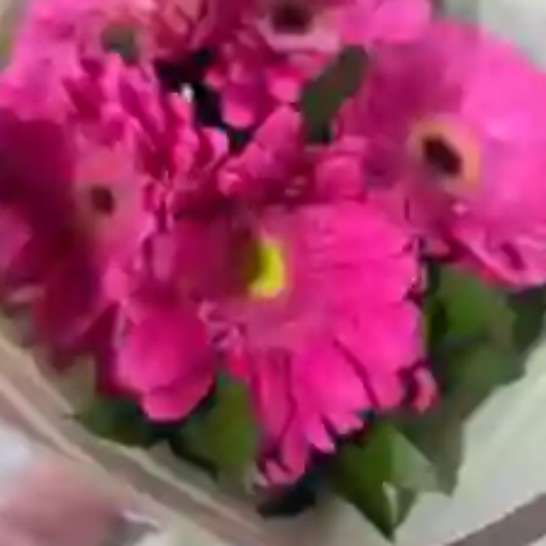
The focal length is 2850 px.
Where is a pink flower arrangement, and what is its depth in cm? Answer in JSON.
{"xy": [271, 179], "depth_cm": 91.2}
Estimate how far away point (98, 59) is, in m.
0.915
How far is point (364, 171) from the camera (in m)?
0.915
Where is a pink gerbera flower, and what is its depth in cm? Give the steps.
Pixel: (301, 298)
Opposite edges: (271, 118), (330, 449)
Size in pixels = sqrt((330 - 271)^2 + (449 - 118)^2) = 336 px
Physical size ≈ 10.8 cm
Distance from the camera = focal length * physical size / size in pixels = 2850 * 10.8 / 336 = 91.6 cm
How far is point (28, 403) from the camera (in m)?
0.931
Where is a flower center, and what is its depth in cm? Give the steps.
Pixel: (447, 152)
Opposite edges: (418, 123), (476, 186)
Size in pixels = sqrt((476 - 418)^2 + (186 - 123)^2) = 86 px
Physical size ≈ 2.8 cm
Distance from the camera = focal length * physical size / size in pixels = 2850 * 2.8 / 86 = 92.8 cm
